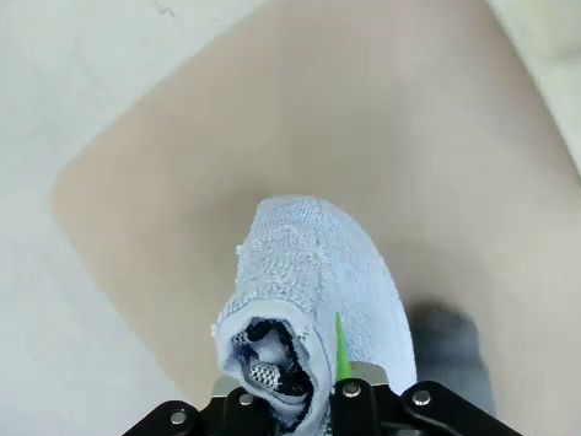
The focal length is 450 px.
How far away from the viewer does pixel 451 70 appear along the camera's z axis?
0.33 metres

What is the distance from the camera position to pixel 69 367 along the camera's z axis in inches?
60.52

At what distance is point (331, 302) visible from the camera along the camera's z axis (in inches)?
5.38

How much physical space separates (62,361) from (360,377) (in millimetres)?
1767

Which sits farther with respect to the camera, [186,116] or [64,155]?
[64,155]

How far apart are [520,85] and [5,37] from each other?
5.209ft

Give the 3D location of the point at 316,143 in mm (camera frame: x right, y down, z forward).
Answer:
(22, -61, 362)

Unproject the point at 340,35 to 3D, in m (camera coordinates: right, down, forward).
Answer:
(0.042, -0.146, 0.337)

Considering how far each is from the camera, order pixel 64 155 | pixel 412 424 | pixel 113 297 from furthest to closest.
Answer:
1. pixel 64 155
2. pixel 113 297
3. pixel 412 424

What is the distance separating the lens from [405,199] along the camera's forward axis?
365mm

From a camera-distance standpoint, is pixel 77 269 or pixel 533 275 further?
pixel 77 269

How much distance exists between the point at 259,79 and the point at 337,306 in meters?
0.26

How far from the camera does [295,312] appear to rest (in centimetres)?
11.5

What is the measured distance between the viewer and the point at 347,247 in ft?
0.58

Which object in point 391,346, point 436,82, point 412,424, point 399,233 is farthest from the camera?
point 399,233

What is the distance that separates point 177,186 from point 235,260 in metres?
0.08

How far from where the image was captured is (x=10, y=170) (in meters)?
1.36

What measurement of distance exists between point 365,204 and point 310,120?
8.3cm

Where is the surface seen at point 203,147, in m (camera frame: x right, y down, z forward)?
(-0.074, -0.060, 0.373)

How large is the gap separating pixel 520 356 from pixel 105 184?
1.429 ft

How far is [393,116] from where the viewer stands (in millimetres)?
349

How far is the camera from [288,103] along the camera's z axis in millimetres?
356

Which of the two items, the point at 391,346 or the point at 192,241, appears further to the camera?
the point at 192,241
